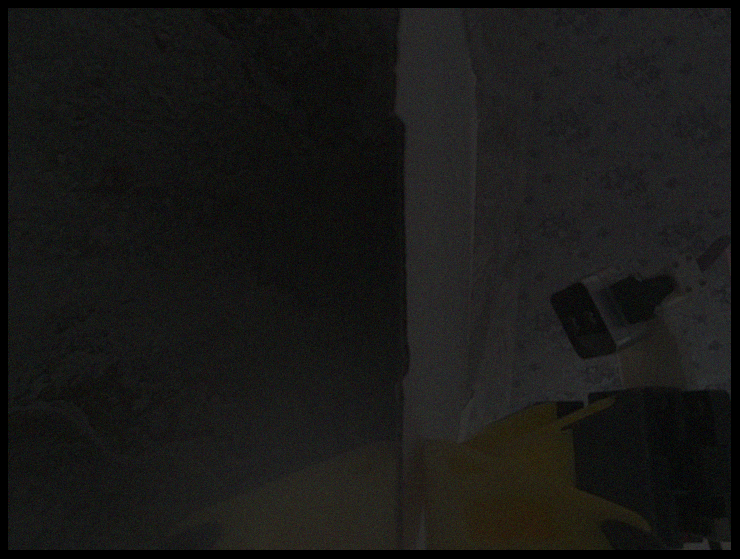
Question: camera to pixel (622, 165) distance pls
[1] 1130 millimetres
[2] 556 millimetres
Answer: [2] 556 millimetres

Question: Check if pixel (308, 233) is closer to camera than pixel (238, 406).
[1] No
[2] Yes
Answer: [1] No

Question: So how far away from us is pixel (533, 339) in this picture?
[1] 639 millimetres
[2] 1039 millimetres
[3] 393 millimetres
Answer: [1] 639 millimetres

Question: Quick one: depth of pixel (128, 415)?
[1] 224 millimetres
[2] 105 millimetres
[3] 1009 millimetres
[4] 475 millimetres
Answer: [2] 105 millimetres

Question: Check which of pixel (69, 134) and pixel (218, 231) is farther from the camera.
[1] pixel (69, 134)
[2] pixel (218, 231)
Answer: [2] pixel (218, 231)

